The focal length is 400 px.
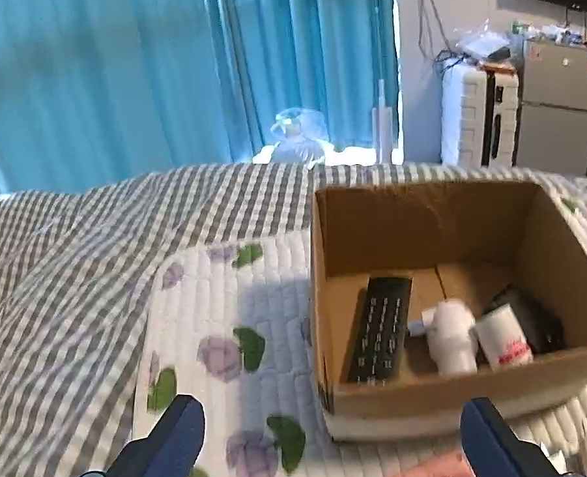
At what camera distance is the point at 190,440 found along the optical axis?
0.093 meters

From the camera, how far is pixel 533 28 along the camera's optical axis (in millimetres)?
1380

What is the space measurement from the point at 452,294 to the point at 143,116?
1.279m

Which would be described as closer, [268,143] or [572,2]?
[572,2]

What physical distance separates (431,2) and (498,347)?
187.2 cm

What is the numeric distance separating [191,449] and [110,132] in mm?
1270

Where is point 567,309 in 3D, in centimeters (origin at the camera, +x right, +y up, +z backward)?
(22.5, -5.2, -27.2)

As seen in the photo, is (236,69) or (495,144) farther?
(236,69)

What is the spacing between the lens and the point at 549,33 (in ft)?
4.341

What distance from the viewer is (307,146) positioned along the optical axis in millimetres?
1542

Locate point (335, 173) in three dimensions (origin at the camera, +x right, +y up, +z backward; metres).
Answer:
(0.057, 0.091, -0.550)

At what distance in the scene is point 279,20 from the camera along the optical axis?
1.850 meters

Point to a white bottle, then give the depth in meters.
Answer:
(451,335), 0.290 meters

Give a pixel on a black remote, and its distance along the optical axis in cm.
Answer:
(379,329), 32.4 cm

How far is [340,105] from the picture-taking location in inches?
80.16

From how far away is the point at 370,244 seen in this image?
0.364 m

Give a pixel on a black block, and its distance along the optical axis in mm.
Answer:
[532,316], 287 mm

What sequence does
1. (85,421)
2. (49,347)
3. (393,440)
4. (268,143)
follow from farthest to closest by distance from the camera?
1. (268,143)
2. (49,347)
3. (393,440)
4. (85,421)

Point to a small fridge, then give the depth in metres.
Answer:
(558,104), 1.379 metres

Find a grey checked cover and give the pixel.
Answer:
[21,274]

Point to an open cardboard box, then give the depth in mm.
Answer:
(568, 254), 272 mm

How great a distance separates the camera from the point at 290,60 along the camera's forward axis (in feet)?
6.456

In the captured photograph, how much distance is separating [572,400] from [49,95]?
123.8 centimetres
